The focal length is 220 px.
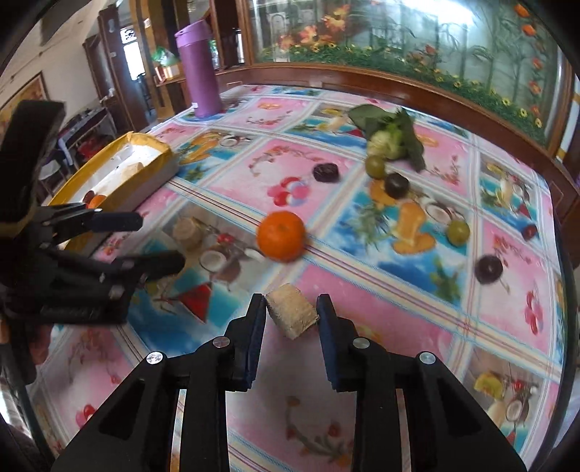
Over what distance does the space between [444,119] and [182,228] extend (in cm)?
114.1

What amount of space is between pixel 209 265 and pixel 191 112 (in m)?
0.439

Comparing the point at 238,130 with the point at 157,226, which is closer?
the point at 157,226

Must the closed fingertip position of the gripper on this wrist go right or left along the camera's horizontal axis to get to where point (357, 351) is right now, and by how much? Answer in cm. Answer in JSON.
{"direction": "right", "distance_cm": 2.4}

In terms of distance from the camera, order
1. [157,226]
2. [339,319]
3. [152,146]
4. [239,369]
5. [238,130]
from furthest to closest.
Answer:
[238,130], [152,146], [157,226], [339,319], [239,369]

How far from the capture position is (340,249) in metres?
0.169

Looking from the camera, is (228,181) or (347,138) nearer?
(228,181)

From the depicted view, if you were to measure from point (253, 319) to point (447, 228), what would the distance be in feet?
0.628

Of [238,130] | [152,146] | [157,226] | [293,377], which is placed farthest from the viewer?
[238,130]

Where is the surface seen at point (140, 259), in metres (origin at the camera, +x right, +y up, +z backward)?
(-0.087, -0.010, -0.110)

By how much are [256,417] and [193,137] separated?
15.35 inches

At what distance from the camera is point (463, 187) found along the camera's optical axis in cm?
21.0

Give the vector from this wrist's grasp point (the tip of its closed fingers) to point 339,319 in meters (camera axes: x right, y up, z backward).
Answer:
(0.022, 0.002, 0.034)

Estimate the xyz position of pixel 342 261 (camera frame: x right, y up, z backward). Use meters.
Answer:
(0.040, -0.014, -0.162)

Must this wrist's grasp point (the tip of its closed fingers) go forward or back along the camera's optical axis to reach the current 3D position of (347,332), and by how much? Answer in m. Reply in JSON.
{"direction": "back", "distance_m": 0.044}

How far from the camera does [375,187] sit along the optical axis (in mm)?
212

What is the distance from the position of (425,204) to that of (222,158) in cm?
24.9

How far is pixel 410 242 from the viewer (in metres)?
0.168

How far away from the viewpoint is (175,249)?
182mm

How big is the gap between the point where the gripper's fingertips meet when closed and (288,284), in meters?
0.019

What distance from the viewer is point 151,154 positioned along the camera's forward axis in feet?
0.926

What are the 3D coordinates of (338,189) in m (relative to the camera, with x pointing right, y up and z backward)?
(0.049, 0.052, -0.212)

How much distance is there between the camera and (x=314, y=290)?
150 millimetres

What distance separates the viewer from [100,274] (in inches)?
3.15

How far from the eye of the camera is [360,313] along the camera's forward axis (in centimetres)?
13.7

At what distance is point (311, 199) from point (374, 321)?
12.2 cm

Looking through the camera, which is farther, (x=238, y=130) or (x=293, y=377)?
(x=238, y=130)
